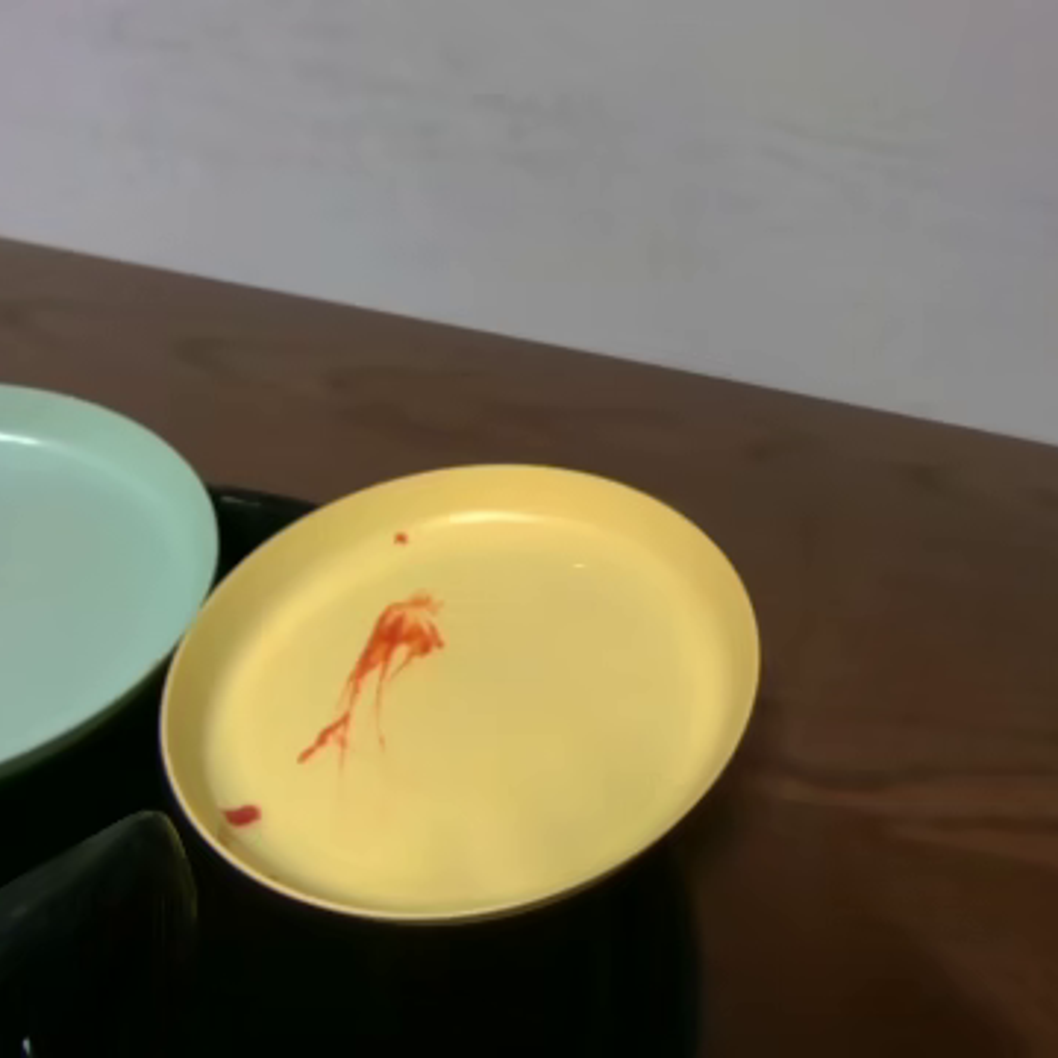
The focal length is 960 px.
> width of the yellow plate? In centimeters, please.
Maybe 17.8 cm.
> Could you estimate how far the yellow plate is from the camera? In centimeters, please.
I'd say 30.9 cm.
